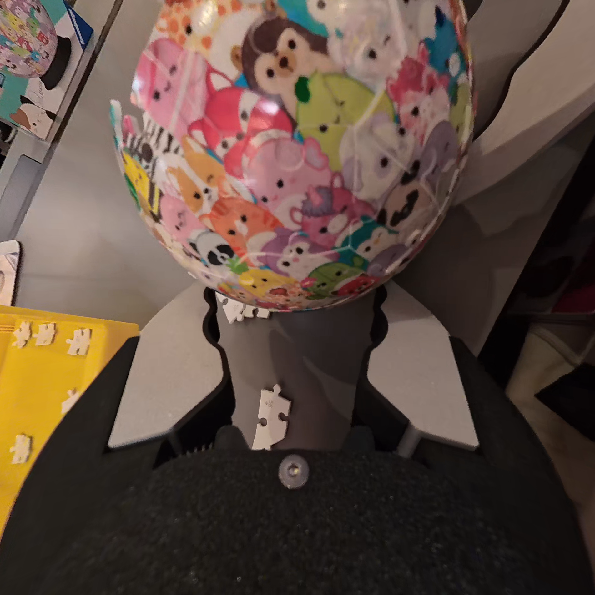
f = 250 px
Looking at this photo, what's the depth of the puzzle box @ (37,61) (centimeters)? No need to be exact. The range from the camera to the puzzle box @ (37,61) is 36 cm.
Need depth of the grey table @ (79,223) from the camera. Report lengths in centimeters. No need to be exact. From the lens, the grey table @ (79,223) is about 31 cm away.
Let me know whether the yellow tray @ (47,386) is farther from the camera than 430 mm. No.
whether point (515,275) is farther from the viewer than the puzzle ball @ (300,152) Yes.
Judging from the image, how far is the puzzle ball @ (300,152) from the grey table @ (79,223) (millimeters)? The segment joining the puzzle ball @ (300,152) and the grey table @ (79,223) has a length of 383 mm.
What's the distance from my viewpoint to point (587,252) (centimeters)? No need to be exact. The range from the camera to point (587,252) is 12 cm.
